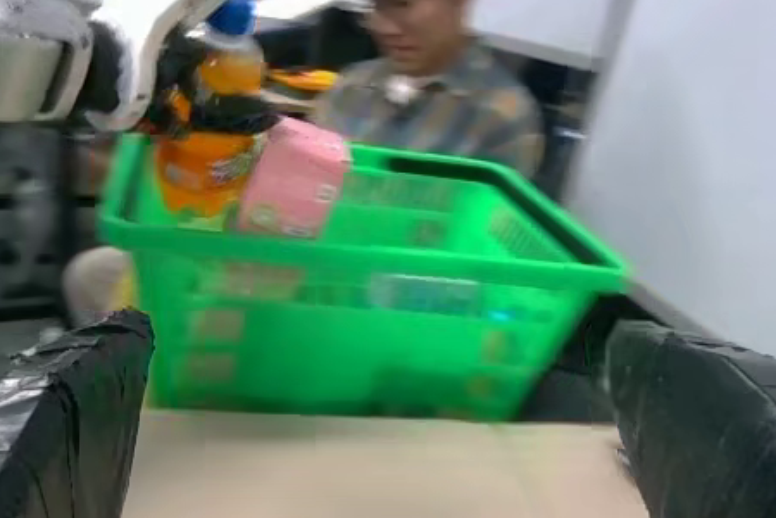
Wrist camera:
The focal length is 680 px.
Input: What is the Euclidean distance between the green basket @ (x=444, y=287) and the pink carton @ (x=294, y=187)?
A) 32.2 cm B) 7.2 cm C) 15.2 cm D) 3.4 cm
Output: C
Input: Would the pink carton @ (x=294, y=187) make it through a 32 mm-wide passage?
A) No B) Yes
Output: A
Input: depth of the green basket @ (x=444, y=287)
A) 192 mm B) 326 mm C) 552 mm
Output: C
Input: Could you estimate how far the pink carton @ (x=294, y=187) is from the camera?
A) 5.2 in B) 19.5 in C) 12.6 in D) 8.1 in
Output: B
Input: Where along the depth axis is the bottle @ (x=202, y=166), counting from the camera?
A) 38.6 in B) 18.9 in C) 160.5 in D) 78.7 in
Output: B
